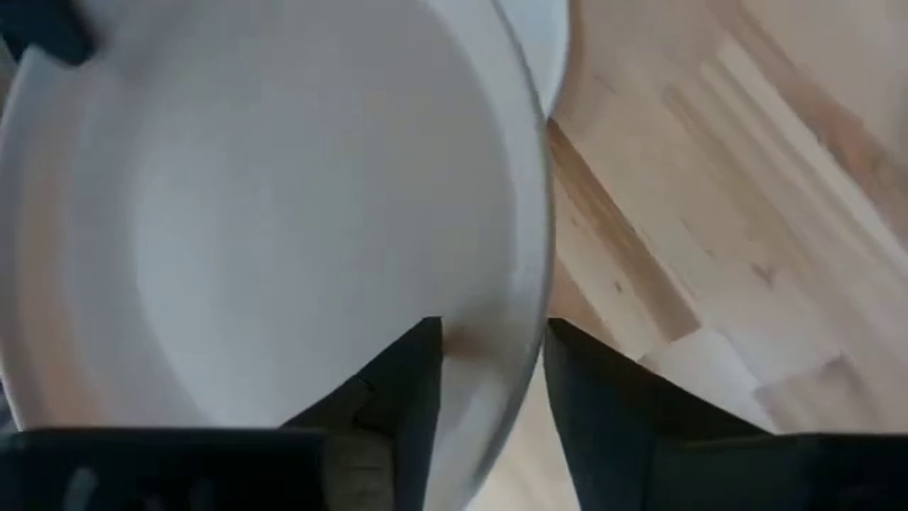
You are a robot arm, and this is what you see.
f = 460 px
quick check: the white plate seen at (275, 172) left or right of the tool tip left
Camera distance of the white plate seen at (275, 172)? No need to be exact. 14 cm
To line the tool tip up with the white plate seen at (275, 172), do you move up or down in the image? up
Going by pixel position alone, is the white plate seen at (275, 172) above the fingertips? yes
